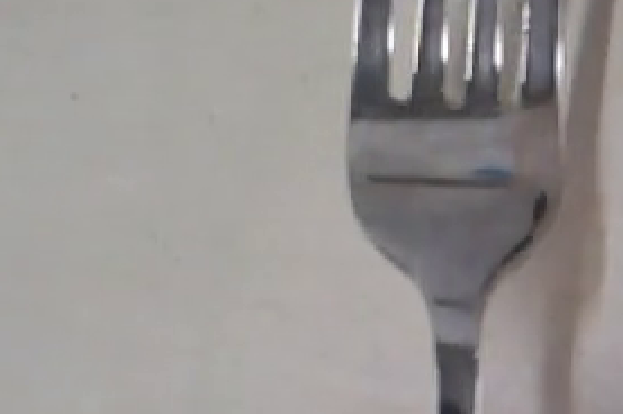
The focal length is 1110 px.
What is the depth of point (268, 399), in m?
0.167
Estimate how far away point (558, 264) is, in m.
0.157
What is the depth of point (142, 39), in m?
0.185
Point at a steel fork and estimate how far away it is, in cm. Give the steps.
Pixel: (453, 176)
Edge pixels: (351, 123), (558, 123)
Span in the image = 558 - 351 = 207 px
Actual span ≈ 2.6 cm
Distance from the camera = focal length × actual span / span in the image = 1110 × 2.6 / 207 = 13.9 cm
